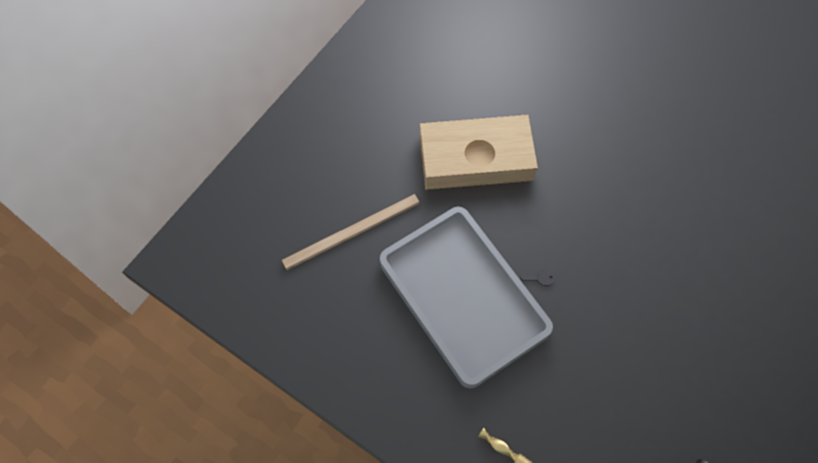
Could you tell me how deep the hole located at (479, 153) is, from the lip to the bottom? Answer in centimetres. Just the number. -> 1.2
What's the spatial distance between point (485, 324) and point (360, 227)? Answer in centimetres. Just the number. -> 20.1
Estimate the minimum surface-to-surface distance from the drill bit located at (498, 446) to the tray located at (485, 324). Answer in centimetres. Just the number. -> 4.9
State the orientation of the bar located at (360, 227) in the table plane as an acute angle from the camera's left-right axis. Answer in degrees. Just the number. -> 29
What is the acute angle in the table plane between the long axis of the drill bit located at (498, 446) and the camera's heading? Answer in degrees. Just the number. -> 53
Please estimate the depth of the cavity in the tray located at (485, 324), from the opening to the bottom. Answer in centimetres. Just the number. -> 1.3
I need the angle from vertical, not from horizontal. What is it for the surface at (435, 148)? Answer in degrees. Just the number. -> 90
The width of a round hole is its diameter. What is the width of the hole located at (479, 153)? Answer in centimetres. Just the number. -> 4.0
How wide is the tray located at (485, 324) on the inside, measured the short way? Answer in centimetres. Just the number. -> 11.4
